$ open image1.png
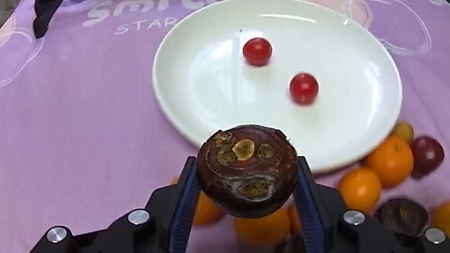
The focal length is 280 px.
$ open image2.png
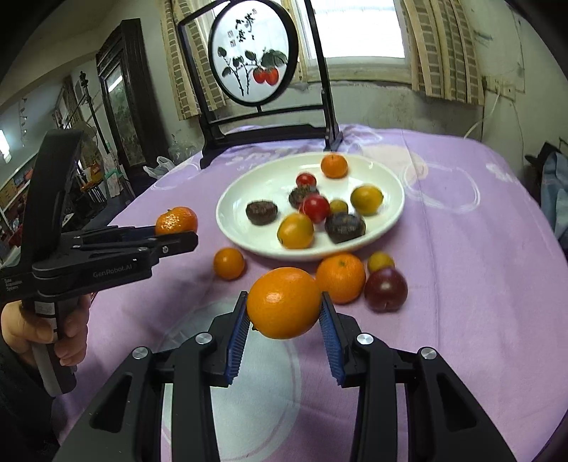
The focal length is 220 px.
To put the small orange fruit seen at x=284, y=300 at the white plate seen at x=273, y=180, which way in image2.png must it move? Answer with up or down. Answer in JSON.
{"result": "up"}

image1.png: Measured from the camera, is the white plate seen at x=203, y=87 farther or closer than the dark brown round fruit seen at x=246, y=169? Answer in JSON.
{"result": "farther"}

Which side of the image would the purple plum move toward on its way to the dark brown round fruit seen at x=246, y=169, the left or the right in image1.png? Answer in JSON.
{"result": "left"}

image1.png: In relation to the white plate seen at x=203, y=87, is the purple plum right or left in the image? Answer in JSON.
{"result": "right"}

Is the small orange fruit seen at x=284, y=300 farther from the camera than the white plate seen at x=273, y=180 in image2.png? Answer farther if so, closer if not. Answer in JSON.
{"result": "closer"}

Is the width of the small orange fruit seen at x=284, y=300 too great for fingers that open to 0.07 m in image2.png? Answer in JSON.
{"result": false}

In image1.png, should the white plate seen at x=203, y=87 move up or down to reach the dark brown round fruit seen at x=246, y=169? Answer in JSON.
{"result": "down"}

